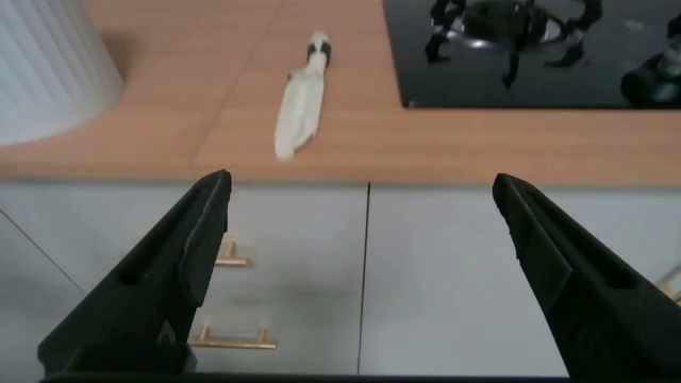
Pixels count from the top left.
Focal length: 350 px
The z-distance from the camera to the holder at pixel (48,59) is 31.7 cm.
Out of the knife at pixel (301,96) and the spot at pixel (304,263), the one further from the camera is the spot at pixel (304,263).
distance from the knife at pixel (301,96) to the holder at pixel (48,59) is roughly 23.2 cm
The 3D distance between the spot at pixel (530,229) and the spot at pixel (235,309) comes to 46.4 cm.
